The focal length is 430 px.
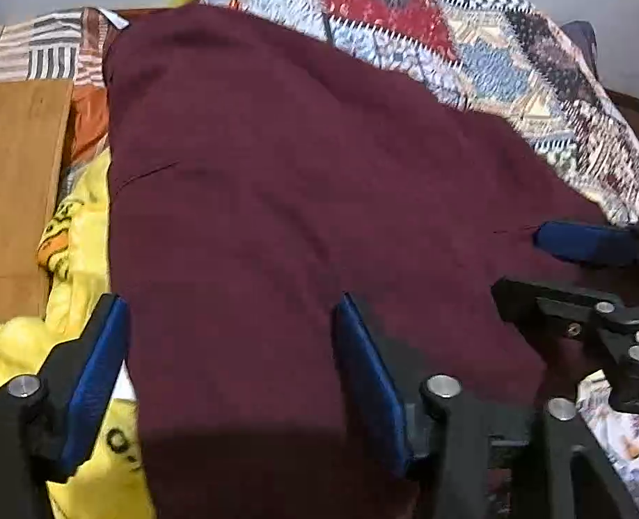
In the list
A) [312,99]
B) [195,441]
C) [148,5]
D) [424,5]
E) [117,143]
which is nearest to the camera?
[195,441]

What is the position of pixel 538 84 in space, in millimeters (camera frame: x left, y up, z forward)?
(-355, 249, 565)

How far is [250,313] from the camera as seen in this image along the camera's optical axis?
113 mm

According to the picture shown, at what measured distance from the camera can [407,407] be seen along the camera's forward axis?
0.254 feet

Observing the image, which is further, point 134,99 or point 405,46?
point 405,46

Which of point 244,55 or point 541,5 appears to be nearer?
point 244,55

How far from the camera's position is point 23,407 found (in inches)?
2.37

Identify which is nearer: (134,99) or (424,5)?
(134,99)

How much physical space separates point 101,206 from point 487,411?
396mm

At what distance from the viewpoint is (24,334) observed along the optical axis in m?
0.27

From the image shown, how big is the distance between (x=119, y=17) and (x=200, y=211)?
0.72 meters

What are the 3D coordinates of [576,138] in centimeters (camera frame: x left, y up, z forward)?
(-38.2, 15.2, 52.2)

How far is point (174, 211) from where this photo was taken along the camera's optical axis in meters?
0.13

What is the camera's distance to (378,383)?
0.09m

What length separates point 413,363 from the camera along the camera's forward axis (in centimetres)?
8.9

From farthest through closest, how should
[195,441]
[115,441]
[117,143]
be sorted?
[115,441] → [117,143] → [195,441]

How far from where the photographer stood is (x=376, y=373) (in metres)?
0.09

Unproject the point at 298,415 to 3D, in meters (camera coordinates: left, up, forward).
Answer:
(0.004, -0.039, 0.101)

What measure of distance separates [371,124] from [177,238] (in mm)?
113

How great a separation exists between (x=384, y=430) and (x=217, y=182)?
0.09 metres

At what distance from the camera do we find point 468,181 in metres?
0.20

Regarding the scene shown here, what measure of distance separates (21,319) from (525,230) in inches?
14.22

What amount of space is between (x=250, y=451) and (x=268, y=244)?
6.0 centimetres
